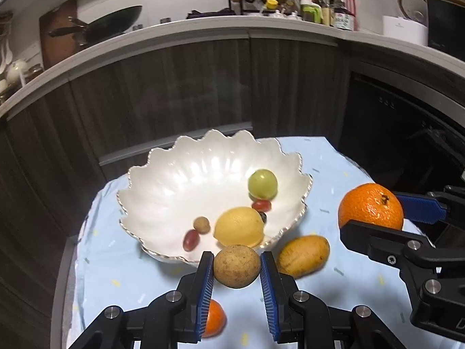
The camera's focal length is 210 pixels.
In reality, the green grape is 1.8 in wide.
Between the green grape and the yellow lemon, the nearer to the camera turns out to be the yellow lemon.
The range from the camera to the white scalloped bowl is 14.7 in.
The distance of the green grape near column 262, row 181 from the white scalloped bowl near column 183, row 182 is about 5.9 in.
